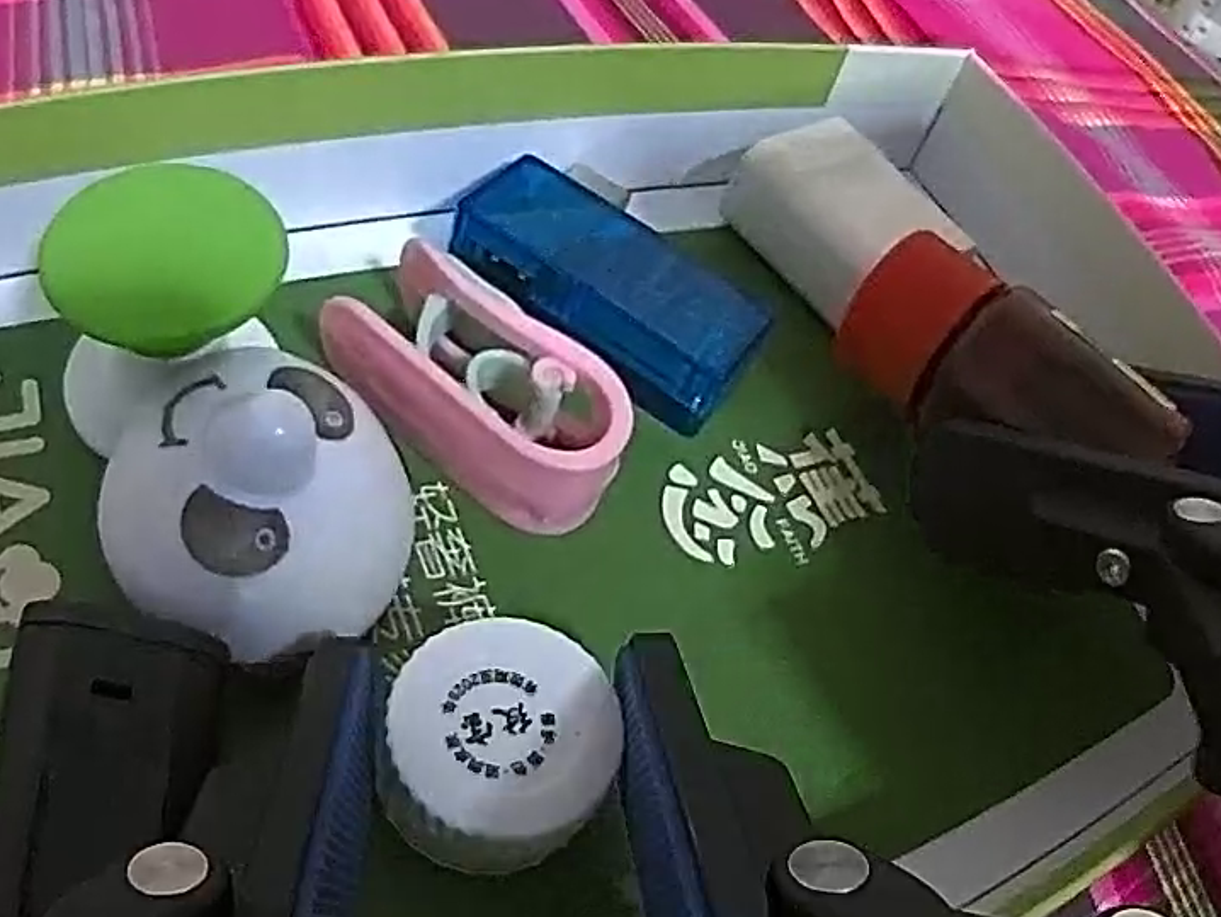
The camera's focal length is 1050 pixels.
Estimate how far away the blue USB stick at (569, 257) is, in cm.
17.0
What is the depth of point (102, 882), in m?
0.075
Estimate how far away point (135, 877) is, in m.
0.076
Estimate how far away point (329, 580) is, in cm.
12.3
